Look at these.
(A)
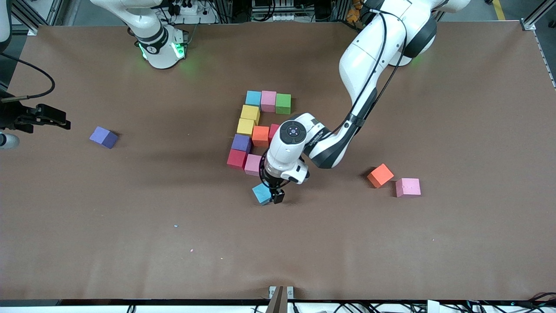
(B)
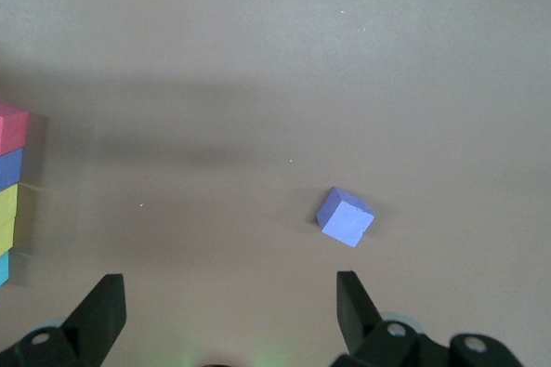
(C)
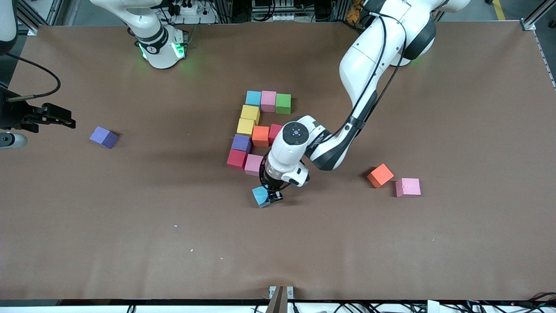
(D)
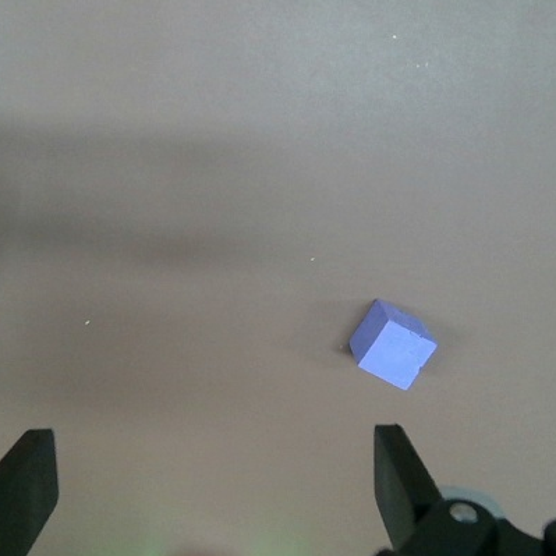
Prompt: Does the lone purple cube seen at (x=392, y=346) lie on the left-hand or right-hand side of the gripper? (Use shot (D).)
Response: Right.

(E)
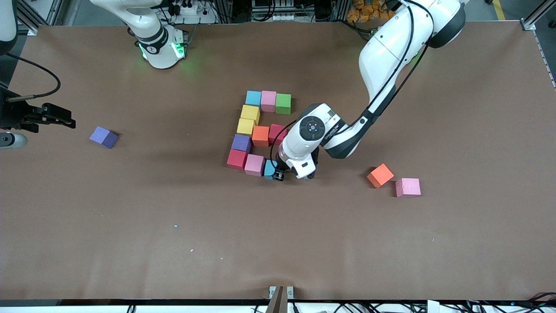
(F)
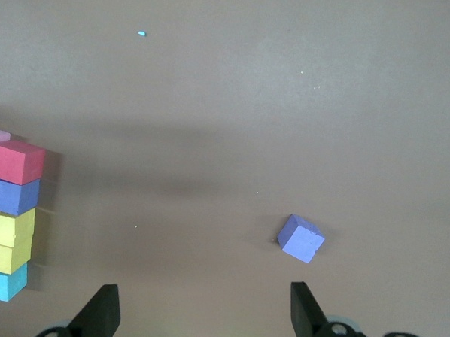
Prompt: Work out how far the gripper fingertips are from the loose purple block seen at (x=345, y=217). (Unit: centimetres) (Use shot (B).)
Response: 40.2 centimetres.

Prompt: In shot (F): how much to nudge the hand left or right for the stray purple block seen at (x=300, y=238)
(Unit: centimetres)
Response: Right 15.3 centimetres.

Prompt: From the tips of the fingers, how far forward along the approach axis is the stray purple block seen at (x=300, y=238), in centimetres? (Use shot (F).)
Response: 36.3 centimetres.

